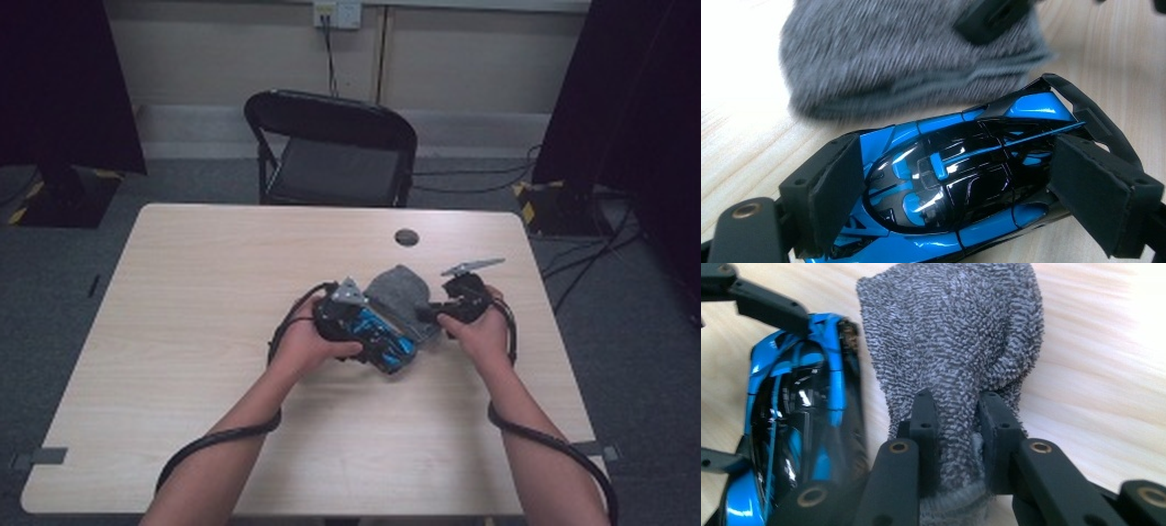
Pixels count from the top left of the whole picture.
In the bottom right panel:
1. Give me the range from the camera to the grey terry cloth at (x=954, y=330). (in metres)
About 0.093 m from the camera.
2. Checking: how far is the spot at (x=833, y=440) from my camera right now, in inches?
Somewhere near 4.7 in.
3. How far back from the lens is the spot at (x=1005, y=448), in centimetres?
Estimated at 7.1 cm.
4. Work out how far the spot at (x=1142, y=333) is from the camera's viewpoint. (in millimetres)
About 136 mm.
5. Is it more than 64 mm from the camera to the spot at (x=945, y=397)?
yes
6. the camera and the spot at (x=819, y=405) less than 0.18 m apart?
yes
